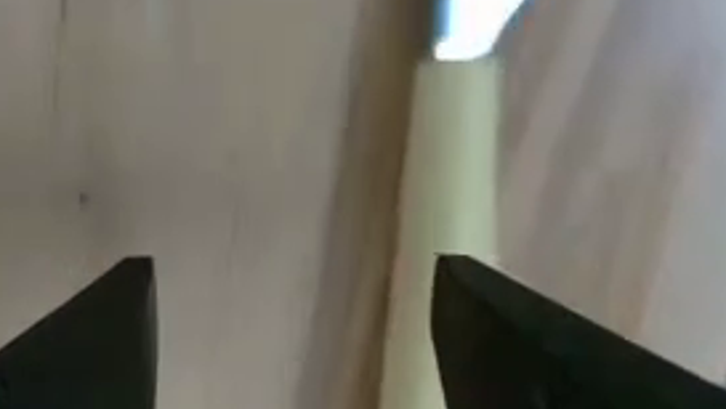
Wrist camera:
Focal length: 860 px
**Find the depth of the spot at pixel x=392, y=258. Use mm.**
131 mm

**So how far is the spot at pixel x=336, y=250 from the spot at pixel x=392, y=258? Use mm.**
9 mm

**Is the spot at pixel x=208, y=237 farther from the camera than the spot at pixel x=719, y=107, or is it the other way around?**
The spot at pixel x=719, y=107

**100 mm — is the spot at pixel x=514, y=208 closer than that to the camera?**
No

**distance camera the spot at pixel x=567, y=136
Use mm.**
135 mm

**Depth reading at the spot at pixel x=336, y=250? Use mm.**
127 mm

